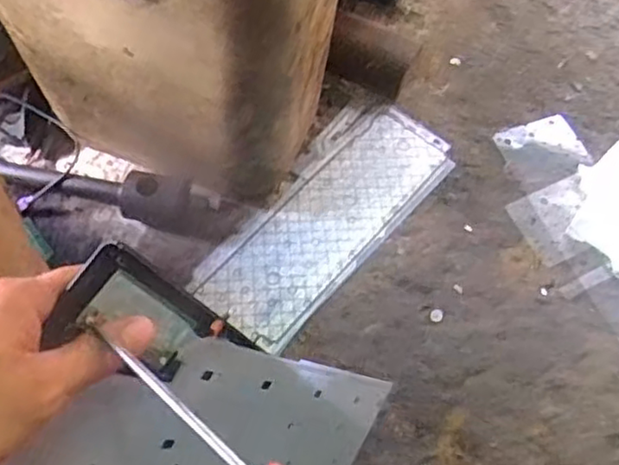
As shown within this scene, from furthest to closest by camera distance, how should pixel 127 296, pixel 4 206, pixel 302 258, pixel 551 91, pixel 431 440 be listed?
1. pixel 551 91
2. pixel 302 258
3. pixel 431 440
4. pixel 4 206
5. pixel 127 296

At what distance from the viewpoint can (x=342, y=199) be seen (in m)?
0.837

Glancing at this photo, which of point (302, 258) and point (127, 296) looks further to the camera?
point (302, 258)

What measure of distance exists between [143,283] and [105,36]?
36.1 centimetres

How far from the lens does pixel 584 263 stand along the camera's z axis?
0.806 m

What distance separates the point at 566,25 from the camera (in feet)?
3.142

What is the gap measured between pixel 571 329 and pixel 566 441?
126 millimetres

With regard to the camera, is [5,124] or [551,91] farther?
[551,91]

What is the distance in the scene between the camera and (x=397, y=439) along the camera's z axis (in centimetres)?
70.8

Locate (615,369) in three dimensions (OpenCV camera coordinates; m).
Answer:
(0.341, 0.153, 0.750)

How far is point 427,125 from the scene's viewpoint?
891 mm

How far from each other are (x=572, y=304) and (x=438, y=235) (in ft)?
0.571

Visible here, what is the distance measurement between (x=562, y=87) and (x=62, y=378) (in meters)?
0.817

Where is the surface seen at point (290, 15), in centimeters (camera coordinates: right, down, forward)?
(-1.5, -18.0, 55.9)

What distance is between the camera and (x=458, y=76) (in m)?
0.927

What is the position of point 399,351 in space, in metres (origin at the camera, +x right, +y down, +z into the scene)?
(0.101, 0.133, 0.758)

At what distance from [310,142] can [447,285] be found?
9.98 inches

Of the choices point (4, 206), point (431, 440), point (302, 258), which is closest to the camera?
point (4, 206)

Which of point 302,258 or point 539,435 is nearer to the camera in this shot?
point 539,435

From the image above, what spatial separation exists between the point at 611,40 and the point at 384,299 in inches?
20.40

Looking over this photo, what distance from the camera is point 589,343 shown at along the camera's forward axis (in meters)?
0.761

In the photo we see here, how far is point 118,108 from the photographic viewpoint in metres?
0.715

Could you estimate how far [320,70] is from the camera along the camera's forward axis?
757 mm
